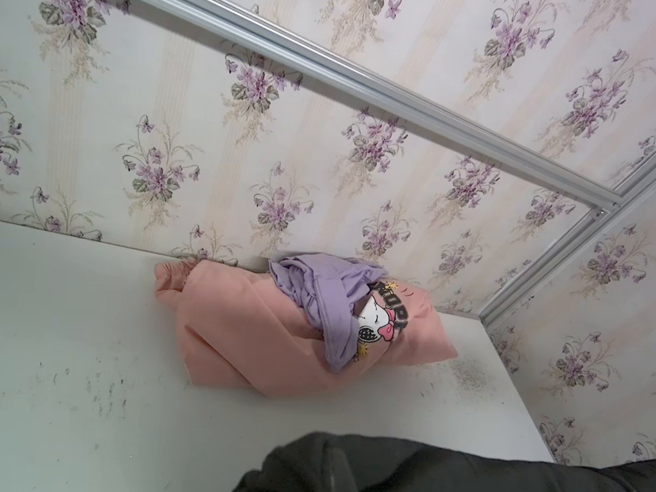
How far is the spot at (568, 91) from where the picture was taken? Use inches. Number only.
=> 25.3
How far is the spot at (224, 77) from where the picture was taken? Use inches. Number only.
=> 21.0
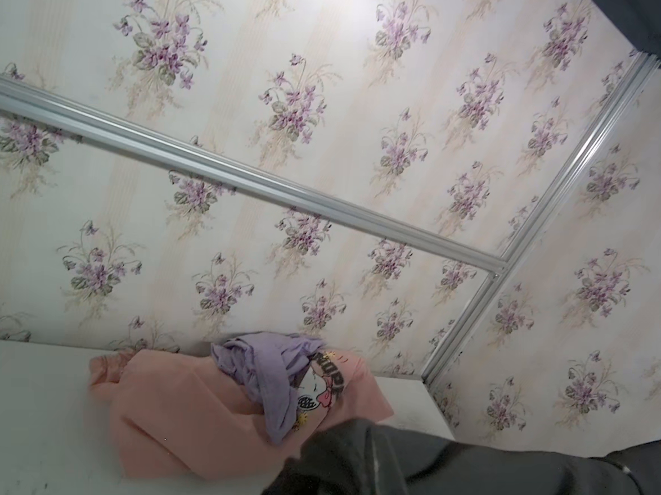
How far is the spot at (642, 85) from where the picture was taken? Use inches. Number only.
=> 31.4
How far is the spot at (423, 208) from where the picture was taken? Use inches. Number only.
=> 33.6
